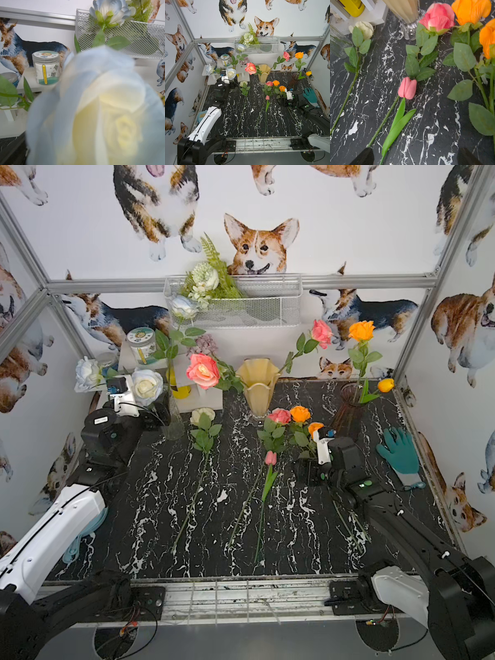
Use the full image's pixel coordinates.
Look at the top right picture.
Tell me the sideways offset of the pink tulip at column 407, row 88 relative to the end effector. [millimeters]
left: 23

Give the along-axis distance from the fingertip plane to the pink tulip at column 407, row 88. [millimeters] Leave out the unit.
147

